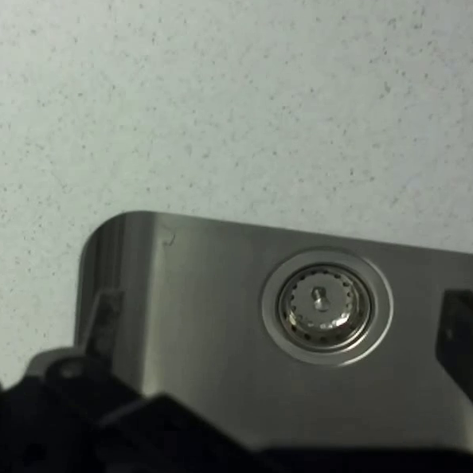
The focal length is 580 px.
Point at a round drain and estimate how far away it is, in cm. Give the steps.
Position in the image: (325, 290)
Opposite edges: (262, 302), (391, 311)
Apparent size = sqrt((391 - 262)**2 + (311 - 302)**2) = 129 px
Actual size ~ 11.7 cm
Distance = focal length * actual size / apparent size = 580 * 11.7 / 129 = 52.6 cm
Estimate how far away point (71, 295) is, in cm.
39.7
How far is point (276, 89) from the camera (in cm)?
34.7
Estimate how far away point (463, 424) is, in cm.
53.9
